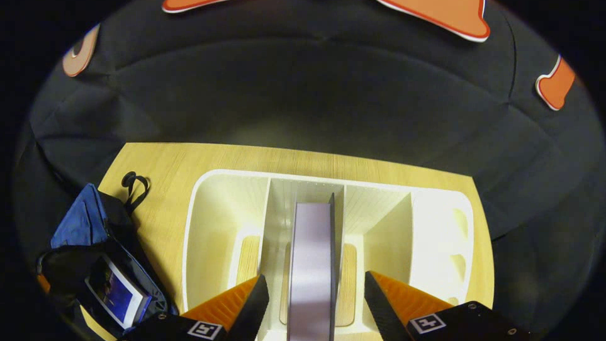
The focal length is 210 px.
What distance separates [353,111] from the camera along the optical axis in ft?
0.97

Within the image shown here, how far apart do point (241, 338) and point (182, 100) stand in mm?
373

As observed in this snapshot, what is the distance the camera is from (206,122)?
361 millimetres

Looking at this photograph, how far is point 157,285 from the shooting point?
23.2cm

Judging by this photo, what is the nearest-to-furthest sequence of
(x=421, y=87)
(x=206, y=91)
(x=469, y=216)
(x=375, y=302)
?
(x=375, y=302) < (x=469, y=216) < (x=421, y=87) < (x=206, y=91)

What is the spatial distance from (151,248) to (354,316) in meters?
0.42

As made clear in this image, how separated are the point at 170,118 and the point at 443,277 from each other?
551 millimetres

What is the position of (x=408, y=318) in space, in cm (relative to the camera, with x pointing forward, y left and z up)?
(6.2, -5.2, -8.0)

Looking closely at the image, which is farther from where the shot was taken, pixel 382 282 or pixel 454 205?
pixel 454 205

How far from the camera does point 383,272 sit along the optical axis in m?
0.23

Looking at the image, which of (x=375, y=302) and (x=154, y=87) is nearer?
(x=375, y=302)

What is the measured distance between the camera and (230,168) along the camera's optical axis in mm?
430

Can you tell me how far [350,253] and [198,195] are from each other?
26.7 centimetres

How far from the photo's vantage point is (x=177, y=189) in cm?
39.1

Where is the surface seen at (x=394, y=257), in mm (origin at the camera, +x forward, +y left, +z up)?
(211, -115, -121)

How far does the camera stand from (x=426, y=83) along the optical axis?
21.0 centimetres

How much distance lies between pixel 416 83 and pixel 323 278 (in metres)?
0.27

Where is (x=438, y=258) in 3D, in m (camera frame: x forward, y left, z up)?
(0.176, -0.161, -0.113)

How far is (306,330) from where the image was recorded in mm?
83

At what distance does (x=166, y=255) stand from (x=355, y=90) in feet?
1.52

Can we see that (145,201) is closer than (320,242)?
No

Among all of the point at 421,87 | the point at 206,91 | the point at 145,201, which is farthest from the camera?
the point at 145,201

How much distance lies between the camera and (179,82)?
0.24m
